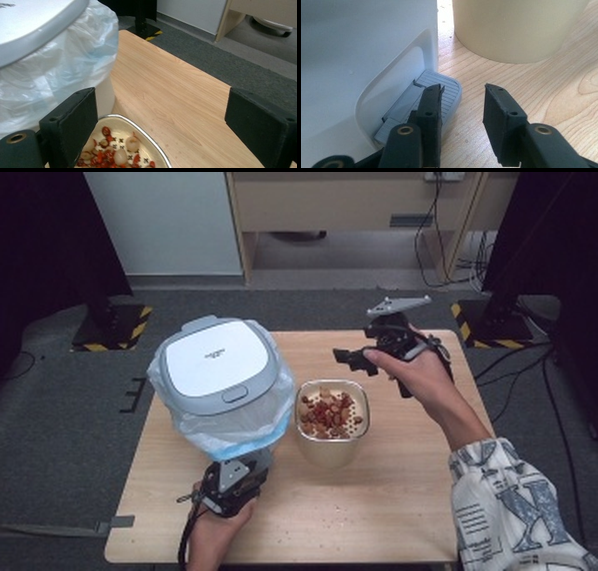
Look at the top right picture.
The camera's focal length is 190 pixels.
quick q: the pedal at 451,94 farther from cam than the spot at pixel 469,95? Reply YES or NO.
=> NO
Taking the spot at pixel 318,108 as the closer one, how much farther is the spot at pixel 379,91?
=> 3.2cm
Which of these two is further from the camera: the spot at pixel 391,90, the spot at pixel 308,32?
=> the spot at pixel 391,90
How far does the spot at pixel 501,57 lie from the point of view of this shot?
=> 20.0cm
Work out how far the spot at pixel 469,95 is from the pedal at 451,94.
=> 4.4cm
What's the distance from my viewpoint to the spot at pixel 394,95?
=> 12.1cm
